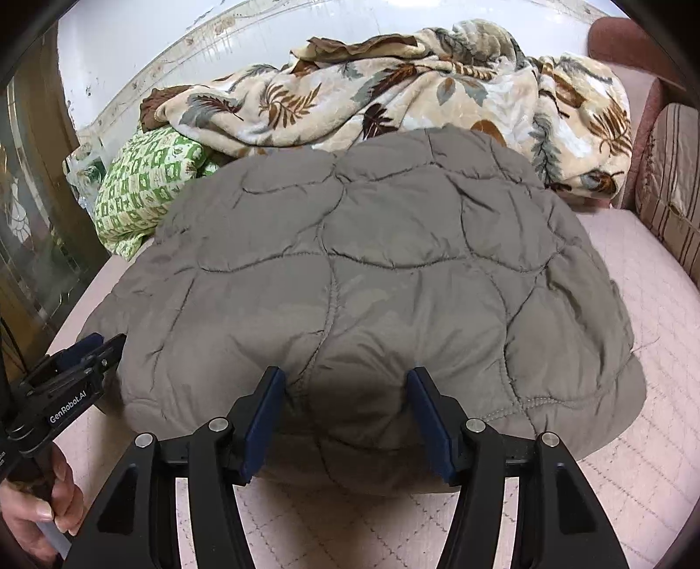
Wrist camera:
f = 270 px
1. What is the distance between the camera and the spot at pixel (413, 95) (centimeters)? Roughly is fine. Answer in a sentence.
It's 32 cm away.
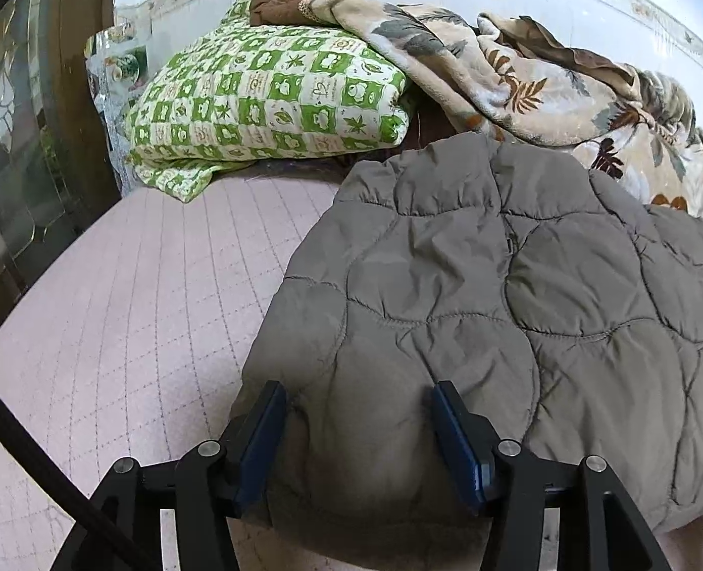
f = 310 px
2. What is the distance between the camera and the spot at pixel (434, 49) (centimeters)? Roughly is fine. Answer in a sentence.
It's 29 cm away.
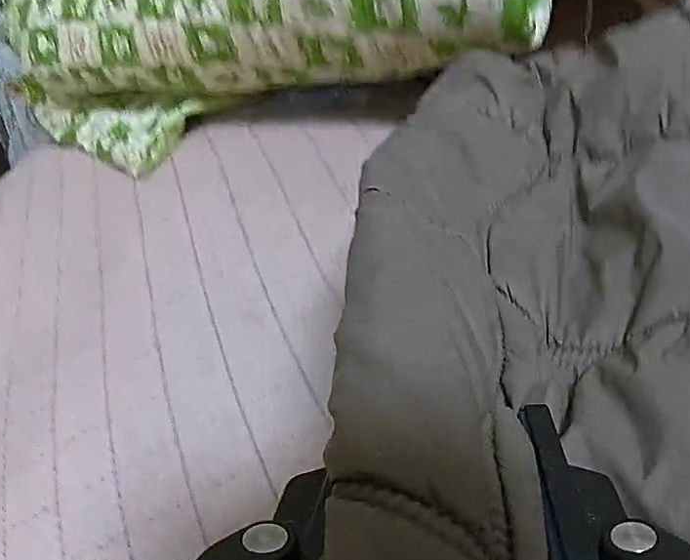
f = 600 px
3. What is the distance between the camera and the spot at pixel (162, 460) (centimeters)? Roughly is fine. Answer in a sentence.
It's 26 cm away.
